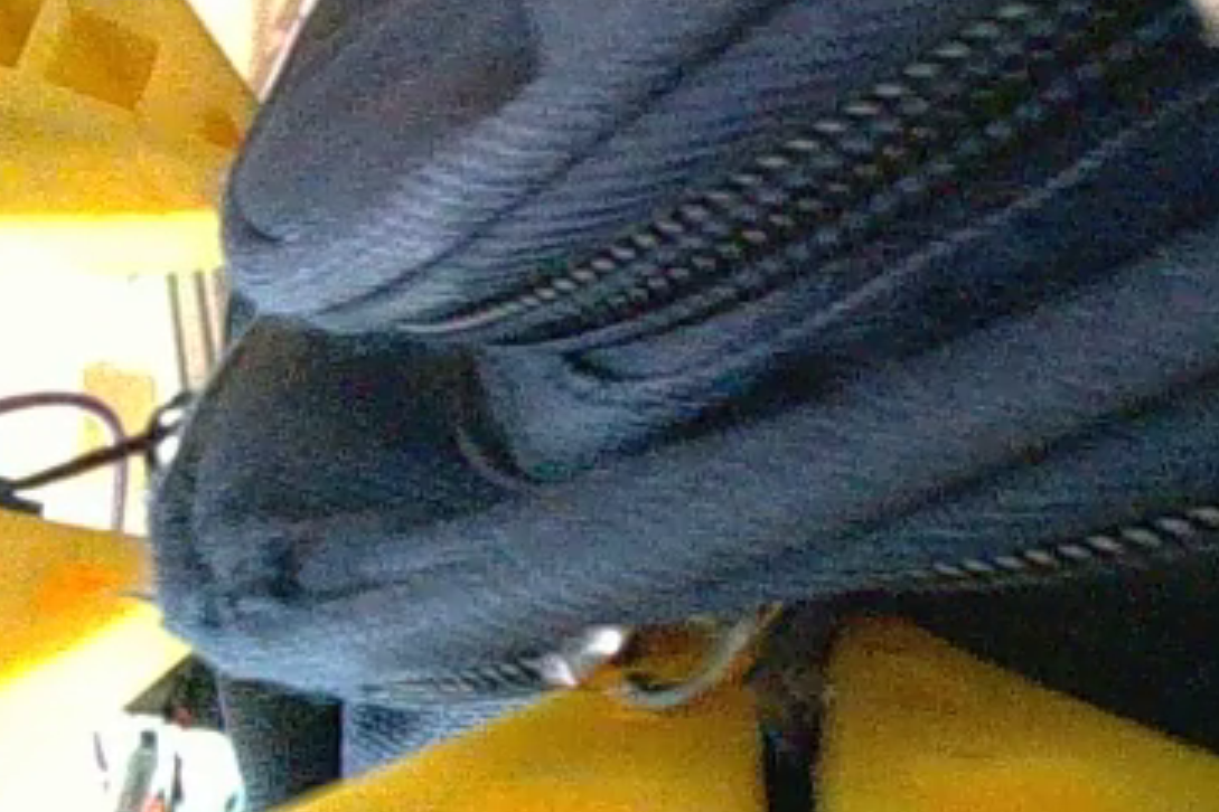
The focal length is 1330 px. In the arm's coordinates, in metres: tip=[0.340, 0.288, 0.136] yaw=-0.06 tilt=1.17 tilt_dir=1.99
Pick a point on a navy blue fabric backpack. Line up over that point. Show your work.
Navy blue fabric backpack: pixel (1079, 109)
Where the gripper would land: (784, 698)
Error right in the picture ≈ 0.037 m
Error up in the picture ≈ 0.026 m
Picture right, in the arm's axes = (cos(yaw), sin(yaw)) = (cos(-0.06), sin(-0.06)) = (0.998, -0.060)
Picture up, in the arm's axes = (-sin(yaw), cos(yaw)) = (0.060, 0.998)
Move = error right × picture right + error up × picture up = 0.037 × (0.998, -0.060) + 0.026 × (0.060, 0.998) = (0.038, 0.024) m
New position = tip + move = (0.340, 0.288) + (0.038, 0.024) = (0.378, 0.312) m
Length of the move = √(0.038² + 0.024²) = 0.045 m
Lined up before the move (within 0.02 m)? 0.045 ≥ 0.02, so no
